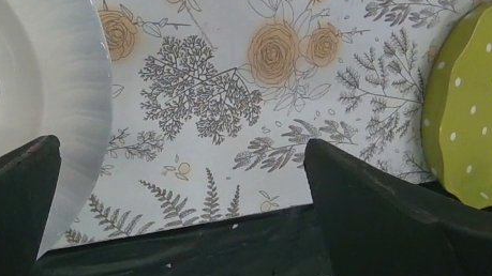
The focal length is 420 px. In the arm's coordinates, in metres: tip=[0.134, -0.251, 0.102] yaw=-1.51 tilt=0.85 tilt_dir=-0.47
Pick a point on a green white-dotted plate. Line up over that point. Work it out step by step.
Green white-dotted plate: at (480, 96)
Going straight down, the gripper lands at: (103, 107)
Error right in the picture ≈ 0.333 m
Error up in the picture ≈ -0.017 m, ignoring height (the point only appears above the landing spot because of the viewpoint)
Picture right, in the arm's axes = (cos(yaw), sin(yaw)) = (cos(-1.51), sin(-1.51)) = (0.061, -0.998)
Picture up, in the arm's axes = (-sin(yaw), cos(yaw)) = (0.998, 0.061)
Move = error right × picture right + error up × picture up = 0.333 × (0.061, -0.998) + (-0.017) × (0.998, 0.061) = (0.003, -0.333) m
Target = tip + move = (0.134, -0.251) + (0.003, -0.333) = (0.137, -0.584) m
Length of the move = √(0.003² + (-0.333)²) = 0.333 m
Already lined up (within 0.02 m)? 0.333 ≥ 0.02, so no
